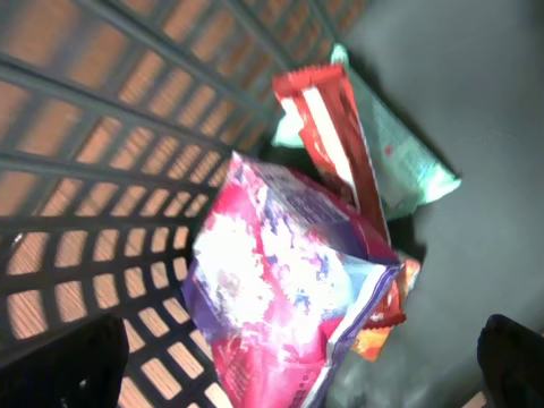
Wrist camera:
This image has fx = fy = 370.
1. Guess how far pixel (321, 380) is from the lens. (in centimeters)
19 cm.
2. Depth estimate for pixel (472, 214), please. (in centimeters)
25 cm.
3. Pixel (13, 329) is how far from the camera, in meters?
0.18 m.
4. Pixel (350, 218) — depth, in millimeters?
201 mm.
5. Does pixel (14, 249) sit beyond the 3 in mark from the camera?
Yep.
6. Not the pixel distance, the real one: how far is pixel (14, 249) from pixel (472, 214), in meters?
0.27 m.
